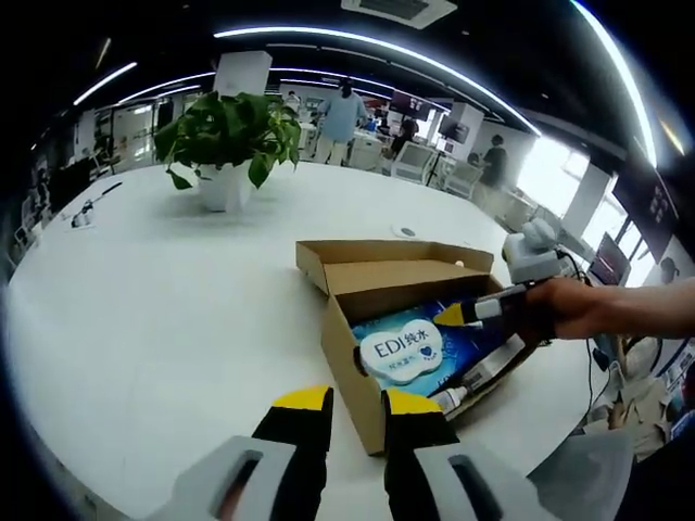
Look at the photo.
Which one is more in the foreground, the spot at pixel [346, 124] or the spot at pixel [224, 308]?
a) the spot at pixel [224, 308] b) the spot at pixel [346, 124]
a) the spot at pixel [224, 308]
Which one is more in the foreground, the spot at pixel [280, 203] or the spot at pixel [521, 444]?
a) the spot at pixel [521, 444] b) the spot at pixel [280, 203]
a) the spot at pixel [521, 444]
Which one is more in the foreground, the spot at pixel [270, 137] or the spot at pixel [392, 356]?
a) the spot at pixel [392, 356] b) the spot at pixel [270, 137]
a) the spot at pixel [392, 356]
How far is the spot at pixel [462, 143] from where the picture was taken?
a) 287.7 cm b) 196.7 cm
a) 287.7 cm
Determine the distance from the spot at pixel [392, 356] to the spot at pixel [521, 444].
a) 120.4 cm b) 26.1 cm c) 56.1 cm d) 12.2 cm
b) 26.1 cm
